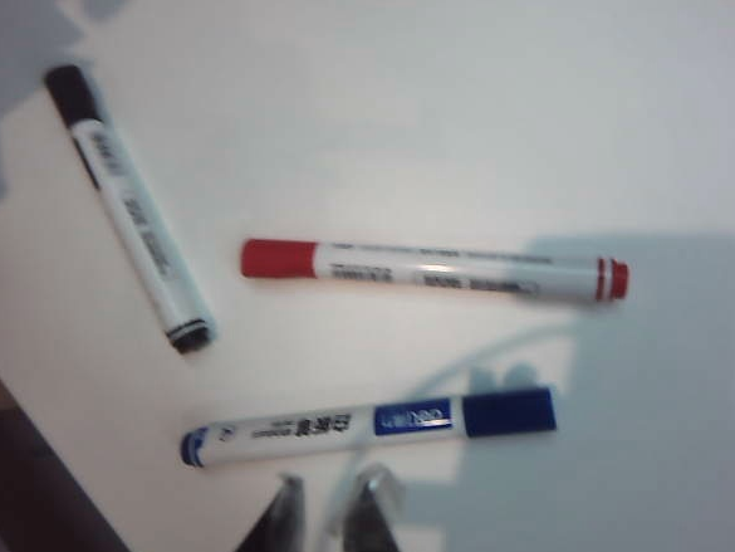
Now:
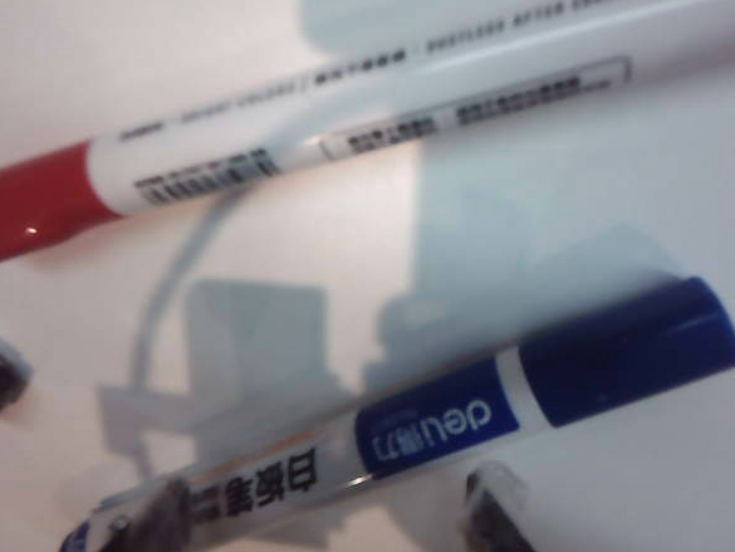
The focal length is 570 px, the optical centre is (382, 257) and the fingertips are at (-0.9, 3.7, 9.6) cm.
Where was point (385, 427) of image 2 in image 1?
[389, 411]
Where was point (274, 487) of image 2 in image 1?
[324, 426]
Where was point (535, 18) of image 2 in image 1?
[508, 258]
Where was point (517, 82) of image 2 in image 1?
[495, 279]
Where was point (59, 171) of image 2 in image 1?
[300, 250]
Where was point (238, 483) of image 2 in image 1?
[304, 420]
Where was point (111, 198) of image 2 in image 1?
[317, 268]
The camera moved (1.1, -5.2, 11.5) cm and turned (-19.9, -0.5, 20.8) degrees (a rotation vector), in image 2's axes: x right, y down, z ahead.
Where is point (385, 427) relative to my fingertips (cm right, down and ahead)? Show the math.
Match in image 1: (389, 411)
Lens distortion: small
Corrected for the turn = (389, 411) rotated by (19.9, 0.5, -20.8) degrees = (411, 201)
Parallax in y = 201 − 427 = -226 px
Pixels from centre = 201 − 257 = -56 px
Depth = (focal length × move down − pixels from centre × move ahead) ÷ parallax = (570 × (-5.2) − (-56) × 11.5) ÷ (-226) = (-2964 − (-644)) ÷ (-226) = -2320 ÷ (-226) = 10.3 cm
Right of the camera = (x − centre x) × depth ÷ focal length = (385 − 382) × 10.3 ÷ 570 = 0.1 cm
Down from the camera = (y − centre y) × depth ÷ focal length = (427 − 257) × 10.3 ÷ 570 = 3.1 cm
Offset = (right, down, depth) − fingertips = (0.1, 3.1, 10.3) − (-0.9, 3.7, 9.6) = (1.0, -0.6, 0.7) cm
Would the fingertips close on that exact spot? maybe
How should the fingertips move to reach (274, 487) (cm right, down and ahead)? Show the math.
Match in image 1: (324, 426)
Lens distortion: small
Corrected for the turn = (324, 426) rotated by (19.9, 0.5, -20.8) degrees = (358, 236)
Parallax in y = 236 − 487 = -251 px
Pixels from centre = 236 − 257 = -21 px
Depth = (focal length × move down − pixels from centre × move ahead) ÷ parallax = (570 × (-5.2) − (-21) × 11.5) ÷ (-251) = (-2964 − (-241.5)) ÷ (-251) = -2722.5 ÷ (-251) = 10.8 cm
Right of the camera = (x − centre x) × depth ÷ focal length = (274 − 382) × 10.8 ÷ 570 = -2.0 cm
Down from the camera = (y − centre y) × depth ÷ focal length = (487 − 257) × 10.8 ÷ 570 = 4.4 cm
Offset = (right, down, depth) − fingertips = (-2.0, 4.4, 10.8) − (-0.9, 3.7, 9.6) = (-1.1, 0.7, 1.2) cm
Would the fingertips close on that exact spot? maybe
